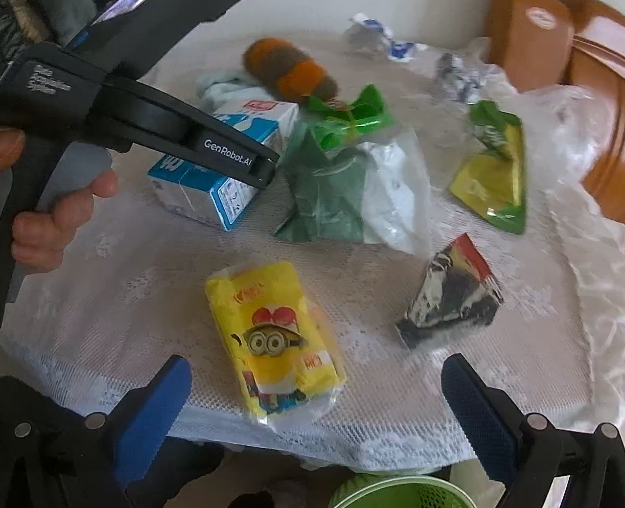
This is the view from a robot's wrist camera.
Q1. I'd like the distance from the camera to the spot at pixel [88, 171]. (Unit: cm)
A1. approximately 9.0cm

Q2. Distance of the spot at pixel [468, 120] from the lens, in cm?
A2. approximately 21.5cm

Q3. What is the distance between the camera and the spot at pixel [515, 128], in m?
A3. approximately 0.196m

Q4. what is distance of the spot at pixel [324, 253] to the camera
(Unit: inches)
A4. approximately 7.3in

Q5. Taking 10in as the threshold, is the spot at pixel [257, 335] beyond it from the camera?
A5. no

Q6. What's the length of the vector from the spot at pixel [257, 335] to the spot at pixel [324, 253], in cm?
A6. approximately 6.8cm

